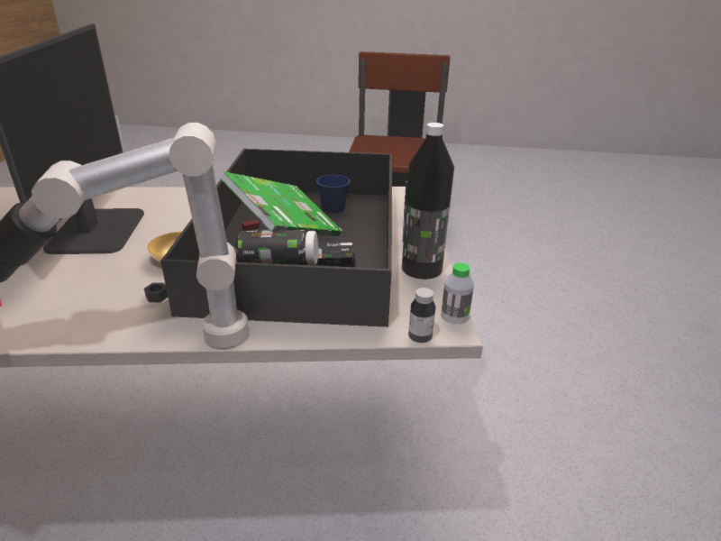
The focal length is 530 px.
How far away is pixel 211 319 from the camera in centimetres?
90.7

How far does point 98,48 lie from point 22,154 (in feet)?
1.55

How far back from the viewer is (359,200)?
1442mm

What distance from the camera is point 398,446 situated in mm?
1585

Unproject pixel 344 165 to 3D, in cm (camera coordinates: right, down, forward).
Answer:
(-4.3, -28.3, 143.7)

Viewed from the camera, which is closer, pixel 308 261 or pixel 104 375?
pixel 308 261

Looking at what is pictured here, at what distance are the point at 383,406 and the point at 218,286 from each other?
1.01 metres

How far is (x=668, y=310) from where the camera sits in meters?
2.22

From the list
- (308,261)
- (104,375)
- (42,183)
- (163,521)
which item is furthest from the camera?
(104,375)

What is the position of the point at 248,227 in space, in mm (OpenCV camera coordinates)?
(-269, -103, 1276)

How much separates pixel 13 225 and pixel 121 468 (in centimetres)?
101.1

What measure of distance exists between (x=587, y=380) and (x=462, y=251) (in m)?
0.95

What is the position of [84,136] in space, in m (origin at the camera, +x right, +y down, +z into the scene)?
(-0.619, -0.300, 1.194)

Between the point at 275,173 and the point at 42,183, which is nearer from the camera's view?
the point at 42,183

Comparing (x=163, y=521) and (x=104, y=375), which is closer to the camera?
(x=163, y=521)

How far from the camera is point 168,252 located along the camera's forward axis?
94.5cm

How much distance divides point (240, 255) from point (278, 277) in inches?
3.27

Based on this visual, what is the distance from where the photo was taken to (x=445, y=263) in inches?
46.05

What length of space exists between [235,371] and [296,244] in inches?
41.19

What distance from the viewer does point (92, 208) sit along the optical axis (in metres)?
1.25

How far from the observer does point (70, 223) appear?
1.28m

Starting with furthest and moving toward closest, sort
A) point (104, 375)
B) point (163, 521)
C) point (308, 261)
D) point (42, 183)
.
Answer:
point (104, 375)
point (163, 521)
point (308, 261)
point (42, 183)

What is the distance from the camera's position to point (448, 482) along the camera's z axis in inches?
58.33
